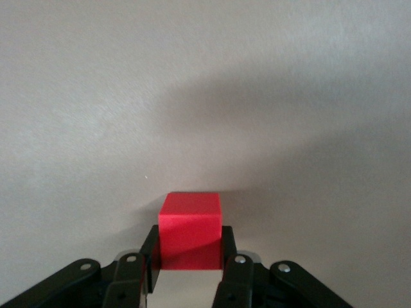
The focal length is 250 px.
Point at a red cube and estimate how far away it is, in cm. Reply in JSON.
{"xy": [190, 227], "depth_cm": 14.0}
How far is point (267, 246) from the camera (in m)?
0.179
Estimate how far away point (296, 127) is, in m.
0.165
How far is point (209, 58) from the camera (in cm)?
15.7
